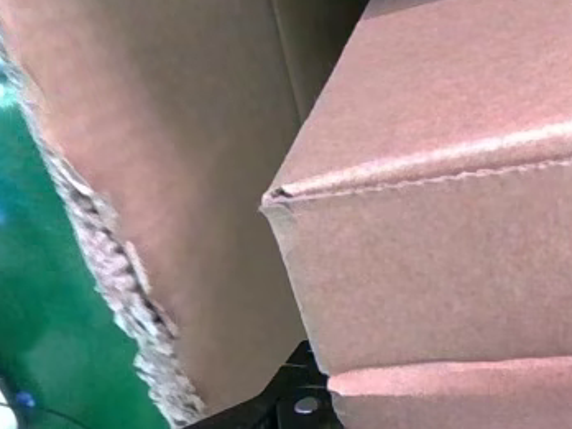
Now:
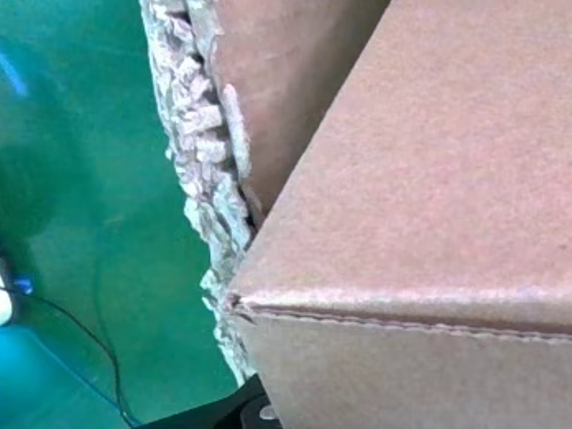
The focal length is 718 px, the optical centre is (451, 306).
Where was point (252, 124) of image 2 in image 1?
[148, 260]
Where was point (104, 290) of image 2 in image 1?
[101, 390]
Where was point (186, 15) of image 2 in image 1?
[93, 210]
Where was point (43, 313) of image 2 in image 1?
[47, 422]
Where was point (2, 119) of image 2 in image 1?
out of view
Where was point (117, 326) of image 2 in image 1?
[118, 422]
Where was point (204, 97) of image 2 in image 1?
[115, 252]
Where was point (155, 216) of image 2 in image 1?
hidden
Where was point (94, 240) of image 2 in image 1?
[85, 346]
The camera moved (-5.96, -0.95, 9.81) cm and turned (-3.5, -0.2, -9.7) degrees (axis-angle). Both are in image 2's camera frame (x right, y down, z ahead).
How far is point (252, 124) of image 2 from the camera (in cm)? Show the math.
Same point in image 1: (148, 260)
Lens distortion: small
With the camera's turn undone = (148, 260) rotated by (3.5, 0.2, 9.7) degrees = (164, 165)
Shift in x = 164 - 252 = -88 px
Pixels from centre = 164 - 451 = -287 px
Depth = (focal length × move right - pixels from centre × move ahead) / shift = (718 × (-5.96) - (-287) × 9.81) / (-88) = (-4279.28 - (-2815.47)) / (-88) = -1463.81 / (-88) = 16.6 cm
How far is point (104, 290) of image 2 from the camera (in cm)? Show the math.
Same point in image 1: (101, 390)
Lens distortion: small
With the camera's turn undone = (101, 390) rotated by (3.5, 0.2, 9.7) degrees = (100, 286)
Shift in x = 100 - 104 = -4 px, too small to triangulate
Estimated depth ≈ 164.3 cm
